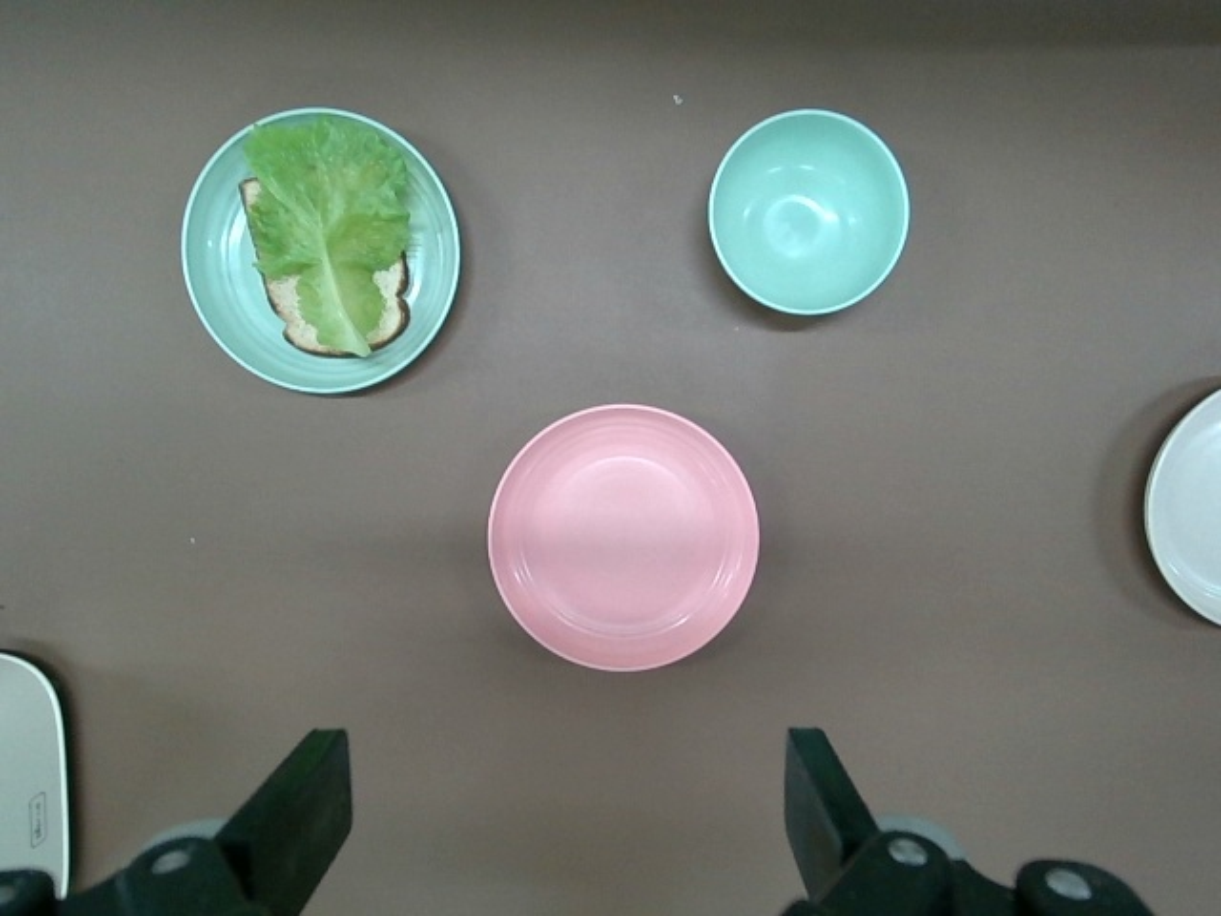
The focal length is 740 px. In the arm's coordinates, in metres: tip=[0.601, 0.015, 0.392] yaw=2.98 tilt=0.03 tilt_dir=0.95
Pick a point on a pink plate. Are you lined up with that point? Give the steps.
Pink plate: at (624, 520)
Spot straight below the gripper: (610, 487)
Offset right in the image ≈ 0.011 m
Offset up in the image ≈ -0.025 m
Image right, in the arm's axes = (cos(yaw), sin(yaw)) = (cos(2.98), sin(2.98)) = (-0.987, 0.161)
Image up, in the arm's axes = (-sin(yaw), cos(yaw)) = (-0.161, -0.987)
Move = offset right × image right + offset up × image up = 0.011 × (-0.987, 0.161) + (-0.025) × (-0.161, -0.987) = (-0.007, 0.026) m
New position = tip + move = (0.601, 0.015) + (-0.007, 0.026) = (0.594, 0.041) m
Distance to move = √((-0.007)² + 0.026²) = 0.027 m
Lined up (within 0.02 m)? 0.027 ≥ 0.02, so no
